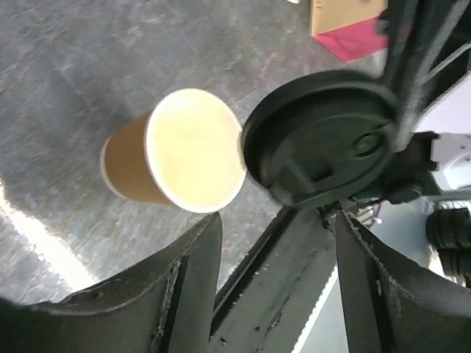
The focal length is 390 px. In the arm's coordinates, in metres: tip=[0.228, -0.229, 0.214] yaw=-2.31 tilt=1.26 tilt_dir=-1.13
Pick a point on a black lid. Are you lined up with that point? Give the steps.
Black lid: pixel (317, 141)
Going straight down, the gripper lands at: (60, 237)
Offset right in the image ≈ 0.036 m
Offset up in the image ≈ 0.041 m
Image right, in the arm's axes = (cos(yaw), sin(yaw)) = (cos(-2.31), sin(-2.31)) = (-0.674, -0.739)
Image up, in the arm's axes = (-sin(yaw), cos(yaw)) = (0.739, -0.674)
Move = offset right · image right + offset up · image up = 0.036 · (-0.674, -0.739) + 0.041 · (0.739, -0.674) = (0.006, -0.054) m
New position = tip + move = (0.228, -0.229) + (0.006, -0.054) = (0.234, -0.283) m
Distance to move = √(0.006² + (-0.054)²) = 0.054 m
Lined up (within 0.02 m)? 0.054 ≥ 0.02, so no
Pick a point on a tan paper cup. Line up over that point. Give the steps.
Tan paper cup: pixel (195, 166)
Going straight down, the gripper lands at: (60, 237)
Offset right in the image ≈ 0.086 m
Offset up in the image ≈ 0.061 m
Image right, in the arm's axes = (cos(yaw), sin(yaw)) = (cos(-2.31), sin(-2.31)) = (-0.674, -0.739)
Image up, in the arm's axes = (-sin(yaw), cos(yaw)) = (0.739, -0.674)
Move = offset right · image right + offset up · image up = 0.086 · (-0.674, -0.739) + 0.061 · (0.739, -0.674) = (-0.013, -0.105) m
New position = tip + move = (0.228, -0.229) + (-0.013, -0.105) = (0.215, -0.334) m
Distance to move = √((-0.013)² + (-0.105)²) = 0.106 m
Lined up before the move (within 0.02 m)? 0.106 ≥ 0.02, so no
